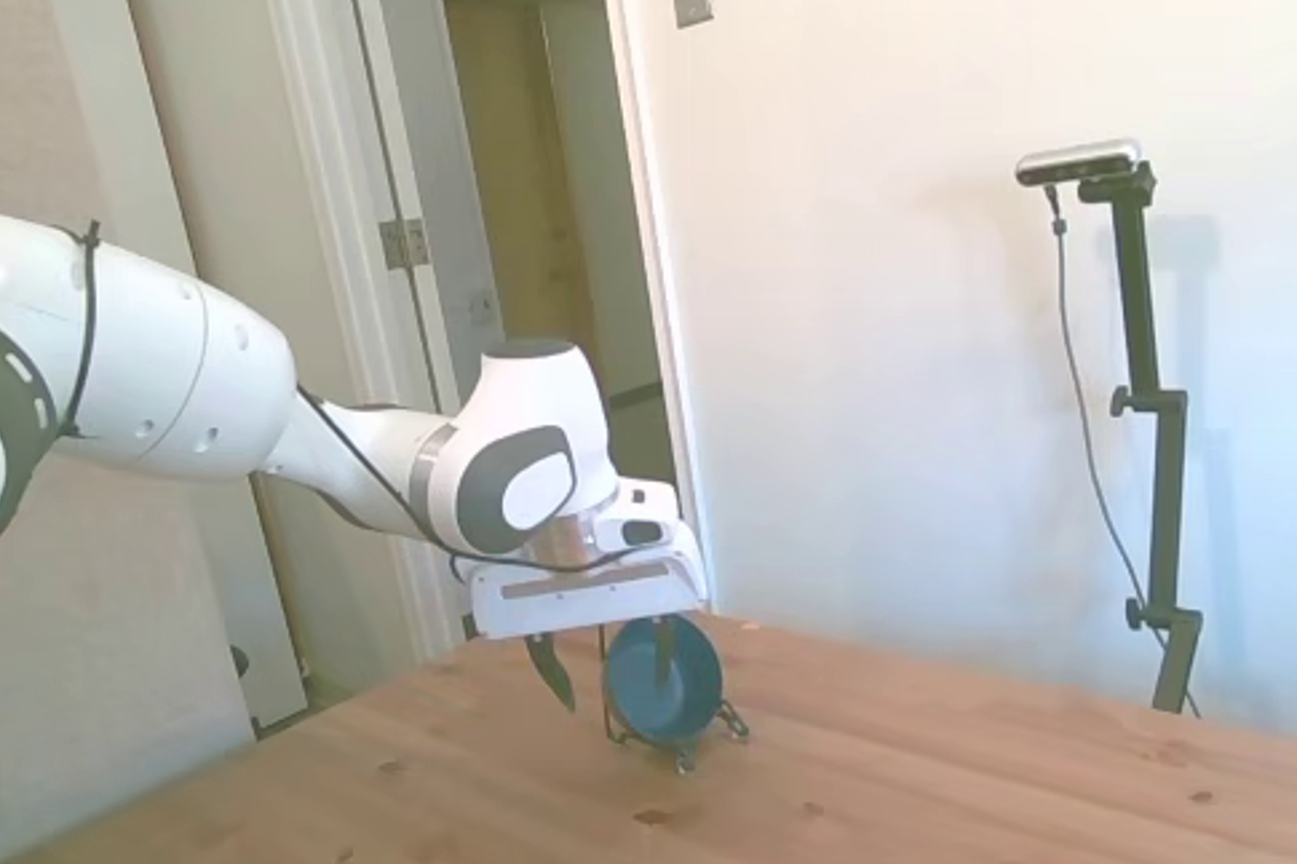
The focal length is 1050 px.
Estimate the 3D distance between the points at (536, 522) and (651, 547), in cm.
12.9
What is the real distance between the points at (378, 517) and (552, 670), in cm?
23.3
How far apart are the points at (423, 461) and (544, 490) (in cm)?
8.5
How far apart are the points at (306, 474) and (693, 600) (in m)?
0.325
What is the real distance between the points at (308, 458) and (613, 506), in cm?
23.0
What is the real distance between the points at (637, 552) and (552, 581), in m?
0.081
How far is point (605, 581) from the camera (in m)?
0.878
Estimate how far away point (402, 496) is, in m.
0.740
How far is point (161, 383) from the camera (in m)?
0.508
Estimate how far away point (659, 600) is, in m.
0.889
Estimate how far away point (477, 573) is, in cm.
86.7
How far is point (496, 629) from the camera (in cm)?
89.3
